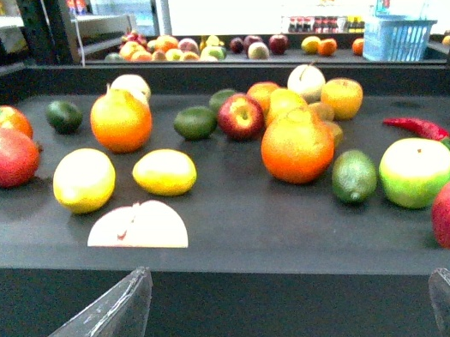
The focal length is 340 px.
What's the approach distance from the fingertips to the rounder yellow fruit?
Around 27.6 cm forward.

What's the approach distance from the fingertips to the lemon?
Around 31.4 cm forward.

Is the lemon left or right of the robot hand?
My answer: left.

